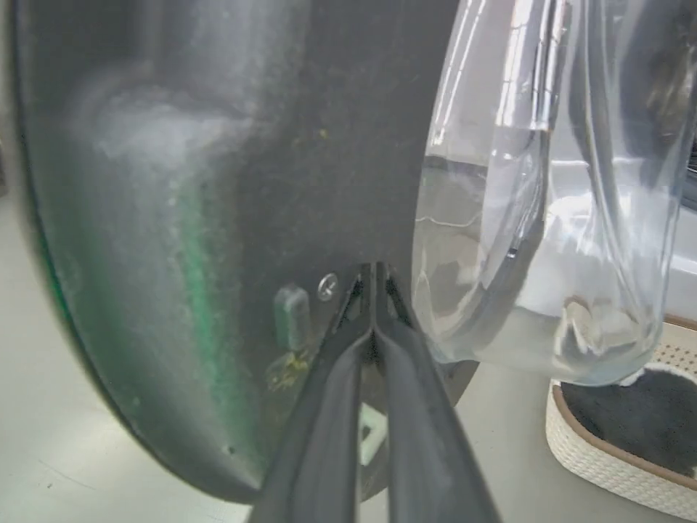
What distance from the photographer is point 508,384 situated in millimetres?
590

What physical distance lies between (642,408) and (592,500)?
146 mm

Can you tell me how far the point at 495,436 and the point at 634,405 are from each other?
20.0 centimetres

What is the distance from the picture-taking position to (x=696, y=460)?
1.244 feet

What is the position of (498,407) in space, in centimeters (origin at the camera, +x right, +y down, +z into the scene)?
(24.4, 24.2, 56.3)

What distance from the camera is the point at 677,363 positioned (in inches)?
18.90

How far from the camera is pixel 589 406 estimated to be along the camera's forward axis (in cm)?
47.2

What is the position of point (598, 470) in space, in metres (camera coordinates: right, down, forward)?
(0.316, 0.267, 0.416)

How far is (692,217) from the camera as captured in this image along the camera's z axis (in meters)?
0.395

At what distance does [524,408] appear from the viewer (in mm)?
554

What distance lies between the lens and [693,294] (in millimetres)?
434

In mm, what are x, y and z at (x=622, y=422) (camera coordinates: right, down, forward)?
(362, 215, 431)

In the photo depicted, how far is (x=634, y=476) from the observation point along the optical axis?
0.375 meters

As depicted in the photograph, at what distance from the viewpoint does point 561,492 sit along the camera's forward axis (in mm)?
459
